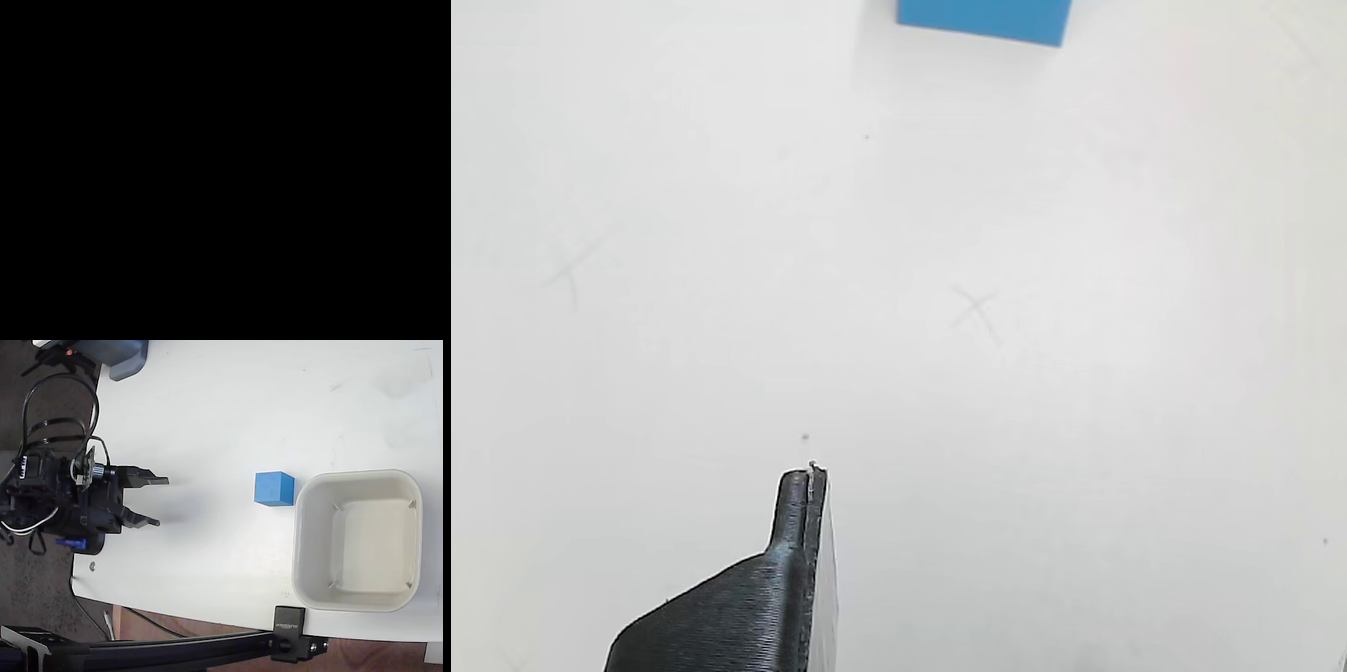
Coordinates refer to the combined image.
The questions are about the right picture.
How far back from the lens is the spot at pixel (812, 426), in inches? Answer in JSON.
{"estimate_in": 8.8}
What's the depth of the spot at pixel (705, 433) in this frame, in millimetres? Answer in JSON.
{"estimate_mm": 221}
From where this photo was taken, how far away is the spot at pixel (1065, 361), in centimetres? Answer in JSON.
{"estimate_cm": 23.5}
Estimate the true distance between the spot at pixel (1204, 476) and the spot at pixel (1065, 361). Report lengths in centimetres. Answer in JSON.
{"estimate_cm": 4.5}
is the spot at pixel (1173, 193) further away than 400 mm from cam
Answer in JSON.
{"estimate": false}
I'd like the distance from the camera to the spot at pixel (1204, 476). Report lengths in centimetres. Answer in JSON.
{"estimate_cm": 22.5}
